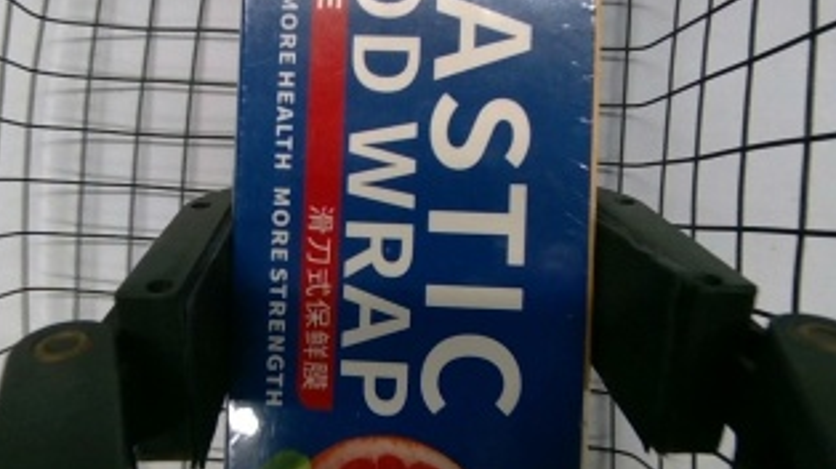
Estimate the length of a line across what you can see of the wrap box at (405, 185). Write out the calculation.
Physical size ≈ 4.4 cm
Endpoints: (235, 180), (591, 192)
Size in pixels = √((591 - 235)² + (192 - 180)²) = 356 px
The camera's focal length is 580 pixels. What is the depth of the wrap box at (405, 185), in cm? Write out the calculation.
Depth = focal length × physical size / size in pixels = 580 × 4.4 / 356 = 7.2 cm
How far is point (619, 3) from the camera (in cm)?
13.6
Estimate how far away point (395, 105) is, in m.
0.072
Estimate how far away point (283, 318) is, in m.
0.073
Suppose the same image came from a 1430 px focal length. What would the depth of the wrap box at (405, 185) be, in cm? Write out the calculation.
Depth = focal length × physical size / size in pixels = 1430 × 4.4 / 356 = 17.7 cm
